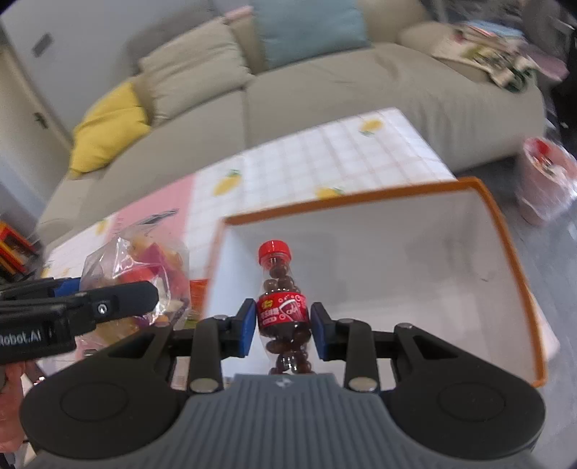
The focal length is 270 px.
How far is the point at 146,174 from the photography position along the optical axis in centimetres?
72.8

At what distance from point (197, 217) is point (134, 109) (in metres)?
0.863

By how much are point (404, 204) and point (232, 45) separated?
1040 mm

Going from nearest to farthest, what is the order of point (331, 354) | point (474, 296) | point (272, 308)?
point (331, 354), point (272, 308), point (474, 296)

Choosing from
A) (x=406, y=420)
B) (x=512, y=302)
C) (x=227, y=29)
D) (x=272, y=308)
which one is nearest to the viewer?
(x=406, y=420)

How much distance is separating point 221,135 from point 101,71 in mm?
1111

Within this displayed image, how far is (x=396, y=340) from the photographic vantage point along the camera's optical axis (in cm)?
8.2

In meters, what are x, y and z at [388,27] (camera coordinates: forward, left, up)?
(0.853, -0.467, 0.964)

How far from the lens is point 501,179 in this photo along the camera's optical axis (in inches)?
27.14

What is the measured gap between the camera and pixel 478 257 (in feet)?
0.801

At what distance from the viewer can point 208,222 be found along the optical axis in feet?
1.608

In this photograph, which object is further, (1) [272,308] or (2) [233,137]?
(2) [233,137]

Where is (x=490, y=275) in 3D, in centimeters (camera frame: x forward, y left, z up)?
(21.3, -20.8, -3.3)

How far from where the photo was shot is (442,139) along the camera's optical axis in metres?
0.603

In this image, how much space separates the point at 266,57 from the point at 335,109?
553 mm

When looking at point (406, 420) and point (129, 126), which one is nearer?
point (406, 420)

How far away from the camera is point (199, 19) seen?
34.59 inches

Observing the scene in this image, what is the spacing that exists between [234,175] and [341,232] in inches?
12.87

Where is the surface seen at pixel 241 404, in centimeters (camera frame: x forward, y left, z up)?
(5.0, 0.9, -3.4)

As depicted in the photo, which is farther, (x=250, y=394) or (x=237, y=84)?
(x=237, y=84)

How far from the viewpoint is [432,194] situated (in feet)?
0.812

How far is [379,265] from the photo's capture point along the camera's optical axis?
328 mm

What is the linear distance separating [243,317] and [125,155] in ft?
3.544
